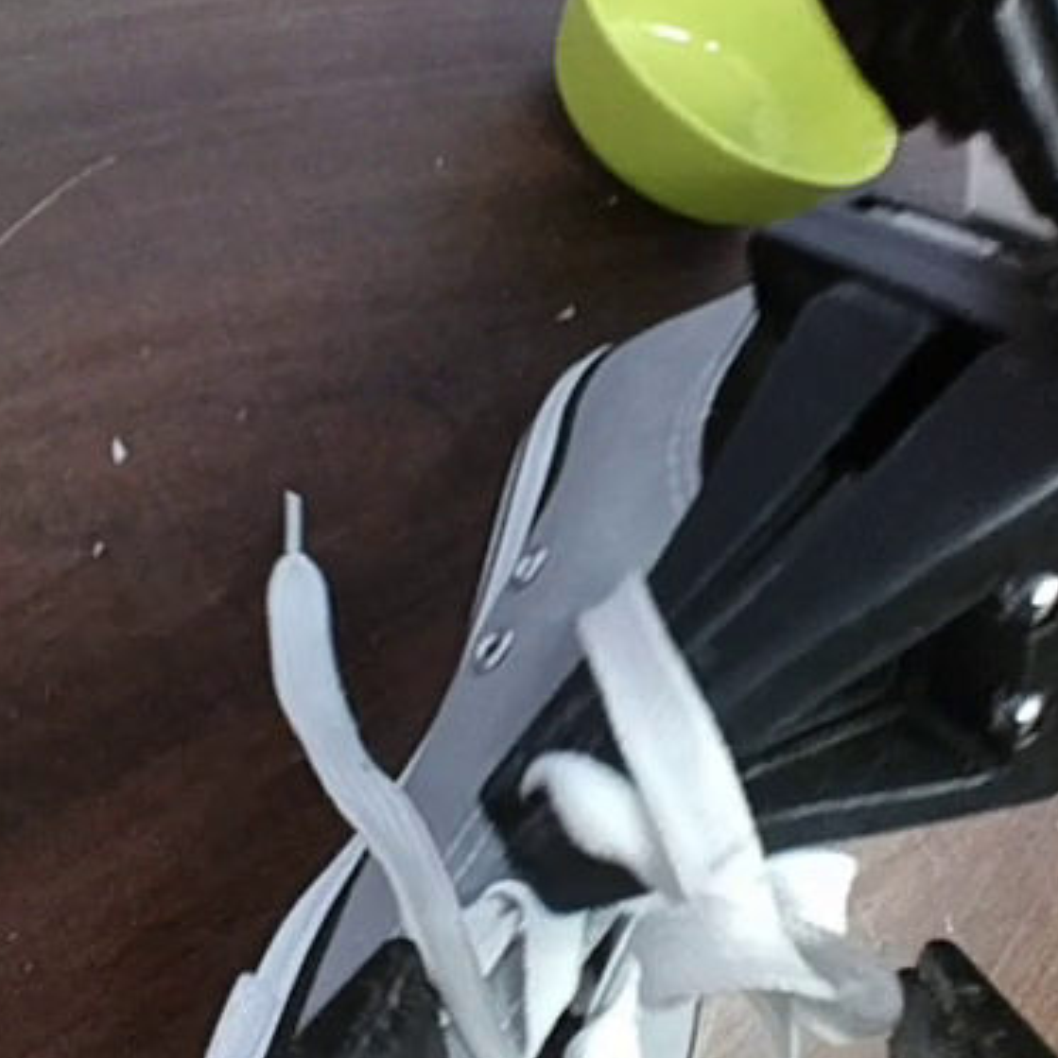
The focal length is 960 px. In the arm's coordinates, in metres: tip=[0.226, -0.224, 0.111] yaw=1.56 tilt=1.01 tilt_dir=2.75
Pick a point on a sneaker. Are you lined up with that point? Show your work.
Sneaker: pixel (568, 1008)
Spot straight below the gripper: (503, 976)
Offset right in the image ≈ 0.013 m
Offset up in the image ≈ -0.005 m
Image right, in the arm's axes = (cos(yaw), sin(yaw)) = (cos(1.56), sin(1.56)) = (0.011, 1.000)
Image up, in the arm's axes = (-sin(yaw), cos(yaw)) = (-1.000, 0.011)
Move = offset right × image right + offset up × image up = 0.013 × (0.011, 1.000) + (-0.005) × (-1.000, 0.011) = (0.005, 0.013) m
Target = tip + move = (0.226, -0.224) + (0.005, 0.013) = (0.231, -0.211) m
Distance to move = √(0.005² + 0.013²) = 0.014 m
Lined up (within 0.02 m)? 0.014 < 0.02, so yes
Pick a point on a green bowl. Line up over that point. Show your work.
Green bowl: pixel (713, 86)
Spot straight below the gripper: (503, 976)
Offset right in the image ≈ 0.062 m
Offset up in the image ≈ 0.267 m
Image right, in the arm's axes = (cos(yaw), sin(yaw)) = (cos(1.56), sin(1.56)) = (0.011, 1.000)
Image up, in the arm's axes = (-sin(yaw), cos(yaw)) = (-1.000, 0.011)
Move = offset right × image right + offset up × image up = 0.062 × (0.011, 1.000) + 0.267 × (-1.000, 0.011) = (-0.266, 0.065) m
Target = tip + move = (0.226, -0.224) + (-0.266, 0.065) = (-0.040, -0.159) m
Distance to move = √((-0.266)² + 0.065²) = 0.274 m
Lined up before moving (within 0.02 m)? 0.274 ≥ 0.02, so no
